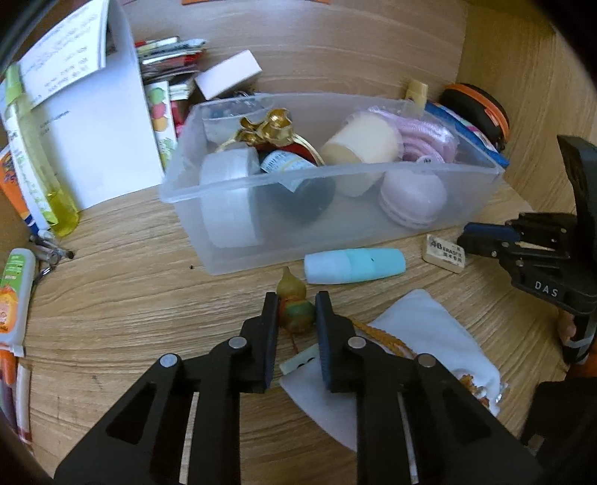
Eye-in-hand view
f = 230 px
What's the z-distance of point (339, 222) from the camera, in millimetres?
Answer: 139
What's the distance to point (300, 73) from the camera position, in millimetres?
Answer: 278
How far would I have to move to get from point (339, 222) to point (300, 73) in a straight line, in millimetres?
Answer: 279
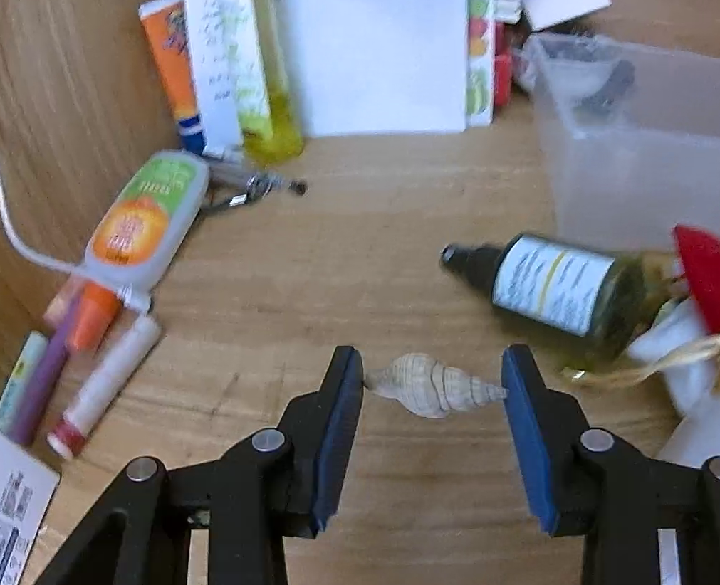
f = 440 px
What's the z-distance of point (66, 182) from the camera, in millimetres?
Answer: 223
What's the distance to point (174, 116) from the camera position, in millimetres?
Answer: 314
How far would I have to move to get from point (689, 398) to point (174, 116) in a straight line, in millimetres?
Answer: 375
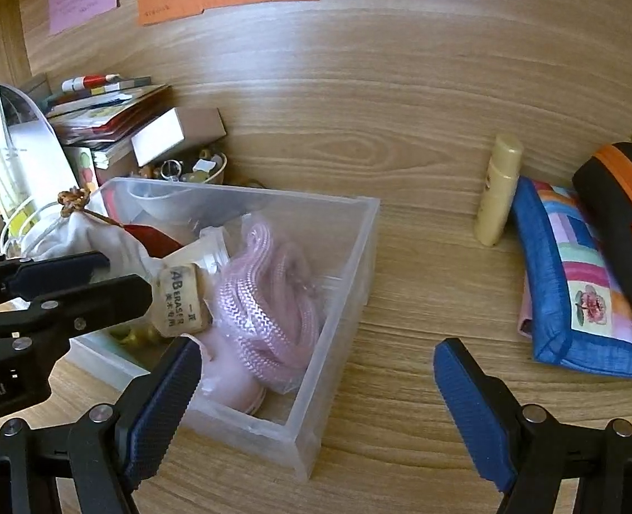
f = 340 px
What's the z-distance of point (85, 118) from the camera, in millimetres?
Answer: 262
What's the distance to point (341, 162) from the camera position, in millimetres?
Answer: 342
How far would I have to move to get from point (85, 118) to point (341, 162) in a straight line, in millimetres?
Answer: 266
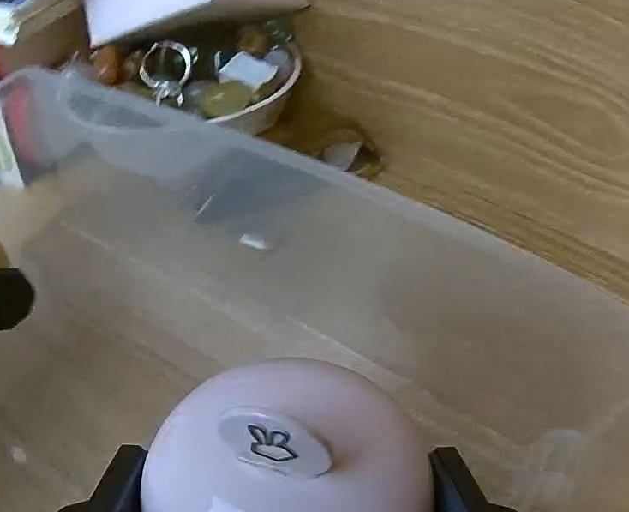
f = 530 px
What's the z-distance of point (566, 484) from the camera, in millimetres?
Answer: 143
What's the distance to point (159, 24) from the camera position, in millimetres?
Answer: 194
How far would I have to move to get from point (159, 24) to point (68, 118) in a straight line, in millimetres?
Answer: 56
